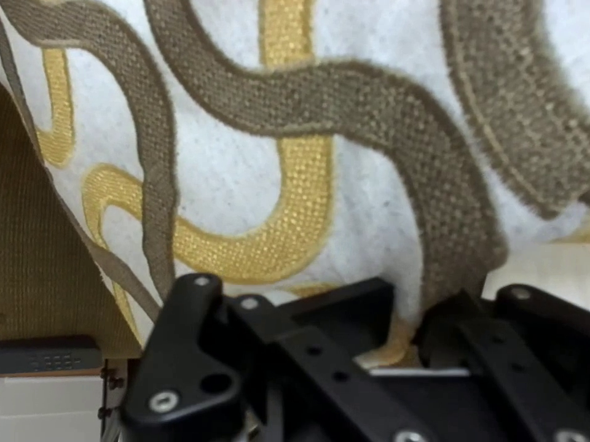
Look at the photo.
(1) Measure how far the remote at column 2, row 358 and point column 255, row 135 are from each other.
Solution: I get 0.476 m.
(2) What's the distance between point column 566, row 84 and point column 13, row 255?
Solution: They're about 0.490 m apart.
(3) the camera and the remote at column 2, row 358 less than 0.9 m apart?
Solution: yes
(4) What distance is there between point column 165, row 157 and point column 4, row 116?
Solution: Best guess: 0.444 m.
(5) camera to point column 165, row 157 distance pls
Solution: Approximately 0.153 m.
(6) Is point column 313, row 185 less than 0.21 m out from the lens?
Solution: yes
